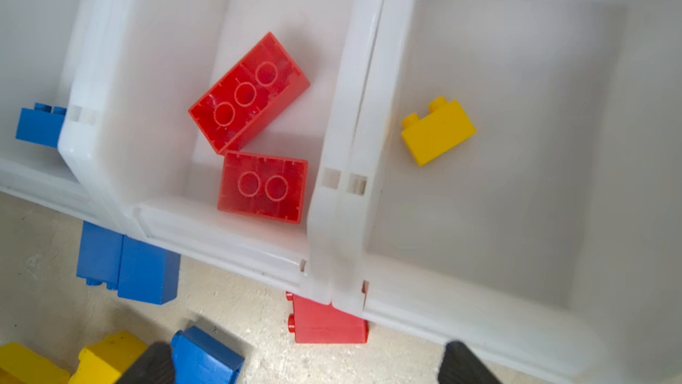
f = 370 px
Question: Suppose an object were set at the exact midpoint of the shorter red brick near (x=263, y=187) and the blue brick near (x=40, y=126). Would it show up right of the shorter red brick near (x=263, y=187) in the image?
(A) no
(B) yes
Answer: (A) no

Question: Starting above the blue brick near (x=40, y=126), does the gripper need to move right in the image to reach the shorter red brick near (x=263, y=187)?
(A) no
(B) yes
Answer: (B) yes

Question: If a gradient fades the image to black at its top edge, which of the oblong red brick near (x=249, y=93) or the shorter red brick near (x=263, y=187) would be dimmed more?
(A) the oblong red brick
(B) the shorter red brick
Answer: (A) the oblong red brick

